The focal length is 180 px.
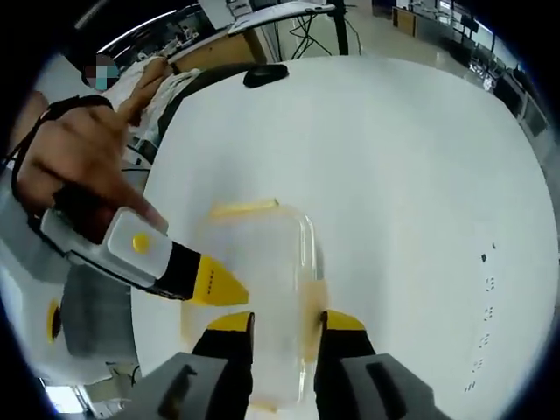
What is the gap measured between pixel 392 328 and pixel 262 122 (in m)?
0.347

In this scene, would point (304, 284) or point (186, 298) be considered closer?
point (186, 298)

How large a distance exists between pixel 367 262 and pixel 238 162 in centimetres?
22.1

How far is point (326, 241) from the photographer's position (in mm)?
197

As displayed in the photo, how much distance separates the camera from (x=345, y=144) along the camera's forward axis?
0.738 ft

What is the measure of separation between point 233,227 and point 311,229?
9.9 centimetres

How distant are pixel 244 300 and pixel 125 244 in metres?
0.075

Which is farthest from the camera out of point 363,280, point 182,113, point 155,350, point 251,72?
point 182,113

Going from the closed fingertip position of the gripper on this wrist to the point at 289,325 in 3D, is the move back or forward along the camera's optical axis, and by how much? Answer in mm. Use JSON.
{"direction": "forward", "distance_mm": 53}

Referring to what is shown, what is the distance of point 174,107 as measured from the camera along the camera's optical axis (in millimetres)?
573

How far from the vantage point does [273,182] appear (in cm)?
23.4

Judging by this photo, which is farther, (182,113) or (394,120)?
(182,113)

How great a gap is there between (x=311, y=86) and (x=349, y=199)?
0.819 ft

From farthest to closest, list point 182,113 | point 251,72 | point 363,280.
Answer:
point 182,113
point 251,72
point 363,280

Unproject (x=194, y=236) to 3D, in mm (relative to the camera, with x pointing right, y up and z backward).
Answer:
(-125, -19, -244)

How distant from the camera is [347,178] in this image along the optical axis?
0.211 meters

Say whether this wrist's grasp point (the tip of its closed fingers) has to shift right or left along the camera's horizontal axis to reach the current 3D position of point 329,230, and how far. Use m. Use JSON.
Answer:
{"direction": "right", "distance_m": 0.042}

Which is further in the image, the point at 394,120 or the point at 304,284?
the point at 394,120

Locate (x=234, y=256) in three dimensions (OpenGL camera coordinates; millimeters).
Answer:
(-58, -41, -219)

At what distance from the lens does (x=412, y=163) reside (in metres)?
0.194

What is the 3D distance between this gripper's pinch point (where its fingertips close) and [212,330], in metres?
0.069

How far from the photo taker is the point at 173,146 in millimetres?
332

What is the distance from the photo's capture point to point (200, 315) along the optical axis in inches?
7.92

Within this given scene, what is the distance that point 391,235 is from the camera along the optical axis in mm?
180

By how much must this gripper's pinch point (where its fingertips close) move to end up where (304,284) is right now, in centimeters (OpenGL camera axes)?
(1.3, -1.0, -6.1)

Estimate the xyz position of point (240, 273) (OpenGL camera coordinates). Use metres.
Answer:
(-0.049, -0.059, -0.211)

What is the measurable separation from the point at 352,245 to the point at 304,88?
29.8 centimetres
